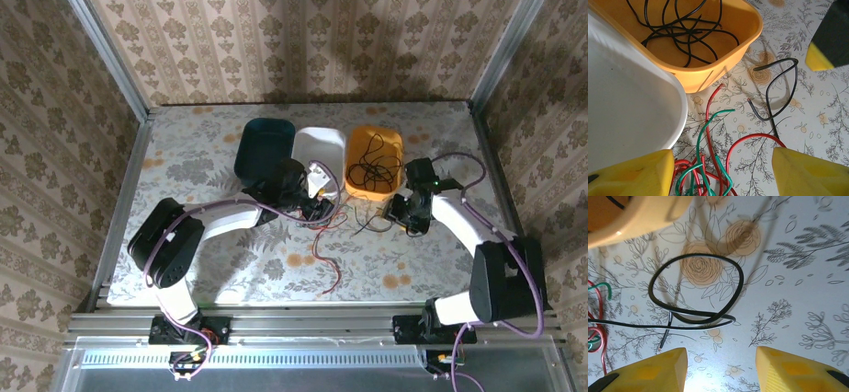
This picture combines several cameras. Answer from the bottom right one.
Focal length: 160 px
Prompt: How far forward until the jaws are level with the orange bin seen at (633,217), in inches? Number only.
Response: 0.3

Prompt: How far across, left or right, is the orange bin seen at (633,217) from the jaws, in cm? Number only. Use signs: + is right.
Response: -3.9

